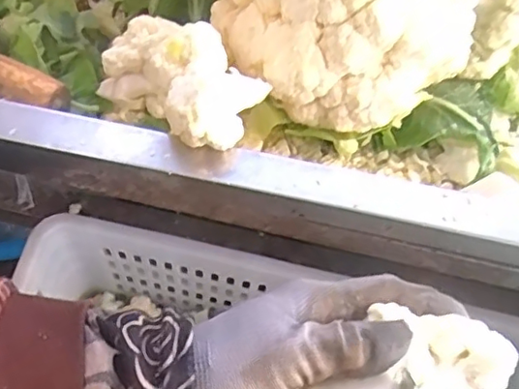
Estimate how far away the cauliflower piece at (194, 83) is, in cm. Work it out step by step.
Edge pixels: (115, 38), (264, 100)
Physical size ≈ 11.0 cm
Size in the image = √((264 - 115)² + (100 - 38)²) = 161 px
Focal length ≈ 600 px
Distance from the camera = focal length × physical size / size in the image = 600 × 11.0 / 161 = 41.0 cm
